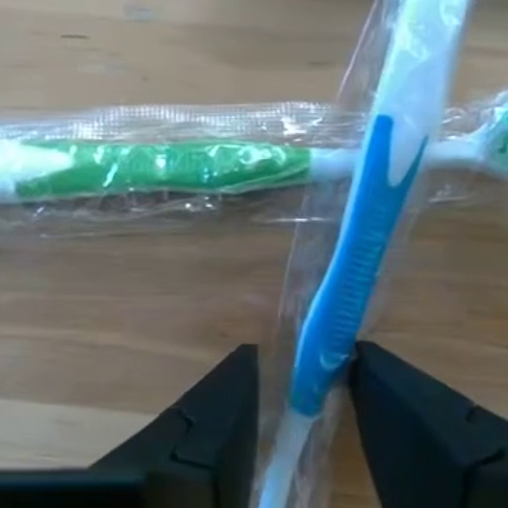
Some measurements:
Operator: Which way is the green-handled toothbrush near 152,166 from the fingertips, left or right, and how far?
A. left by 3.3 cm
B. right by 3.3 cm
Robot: A
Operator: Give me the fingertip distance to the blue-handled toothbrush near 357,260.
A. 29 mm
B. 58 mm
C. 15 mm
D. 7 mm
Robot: A
